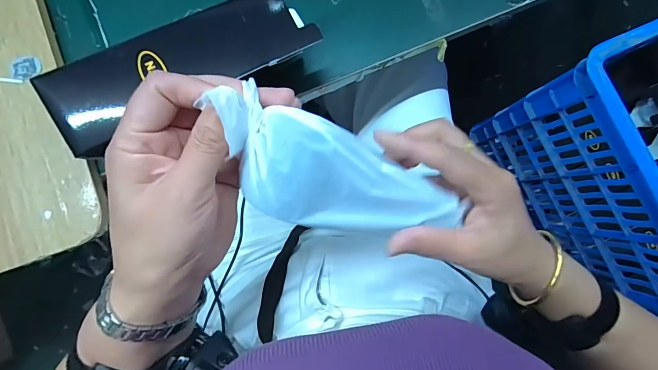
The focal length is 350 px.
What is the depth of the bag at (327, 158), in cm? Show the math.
Opposite edges: (194, 104), (460, 223)
True size ≈ 18.5 cm
Apparent size = √((460 - 194)² + (223 - 104)²) = 291 px
Distance from the camera = focal length × true size / apparent size = 350 × 18.5 / 291 = 22.3 cm
